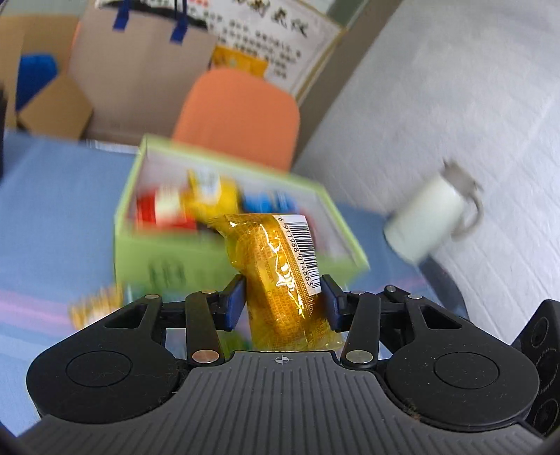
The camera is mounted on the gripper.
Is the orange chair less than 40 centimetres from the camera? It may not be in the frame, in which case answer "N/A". nope
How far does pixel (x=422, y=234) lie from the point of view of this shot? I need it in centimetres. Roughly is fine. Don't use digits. fifty-six centimetres
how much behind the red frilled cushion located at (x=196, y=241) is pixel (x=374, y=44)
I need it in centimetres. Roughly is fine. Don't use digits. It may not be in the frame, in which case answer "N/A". N/A
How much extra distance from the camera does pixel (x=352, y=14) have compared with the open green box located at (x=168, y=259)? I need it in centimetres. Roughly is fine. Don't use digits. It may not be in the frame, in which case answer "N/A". sixty centimetres
